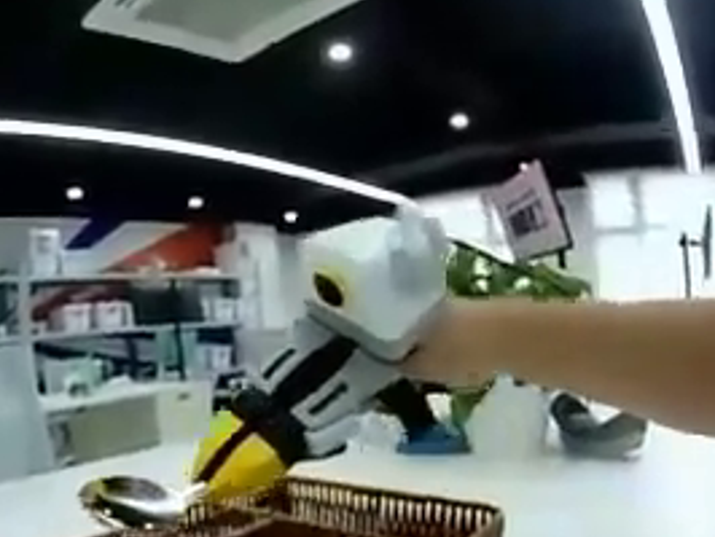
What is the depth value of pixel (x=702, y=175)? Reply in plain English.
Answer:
The distance from the camera to pixel (x=702, y=175) is 14.1 feet.
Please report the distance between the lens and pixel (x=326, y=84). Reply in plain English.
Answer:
The depth of pixel (x=326, y=84) is 12.0 feet.
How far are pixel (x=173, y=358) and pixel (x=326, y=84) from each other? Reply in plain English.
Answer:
Going straight from pixel (x=173, y=358) to pixel (x=326, y=84) covers 7.3 feet.
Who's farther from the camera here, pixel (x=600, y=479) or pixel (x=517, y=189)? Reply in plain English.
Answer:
Looking at pixel (x=600, y=479) and pixel (x=517, y=189), the one further back is pixel (x=517, y=189).
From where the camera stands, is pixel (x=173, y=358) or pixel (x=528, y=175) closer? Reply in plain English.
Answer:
From the camera's viewpoint, the closer of pixel (x=173, y=358) and pixel (x=528, y=175) is pixel (x=528, y=175).
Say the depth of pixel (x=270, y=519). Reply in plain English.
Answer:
The z-distance from the camera to pixel (x=270, y=519) is 1.4 feet.
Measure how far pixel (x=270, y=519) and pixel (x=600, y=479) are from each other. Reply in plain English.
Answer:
A straight line from pixel (x=270, y=519) to pixel (x=600, y=479) would be 1.5 feet long.
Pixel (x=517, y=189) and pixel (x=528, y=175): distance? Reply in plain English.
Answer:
Between pixel (x=517, y=189) and pixel (x=528, y=175), the distance is 0.4 feet.
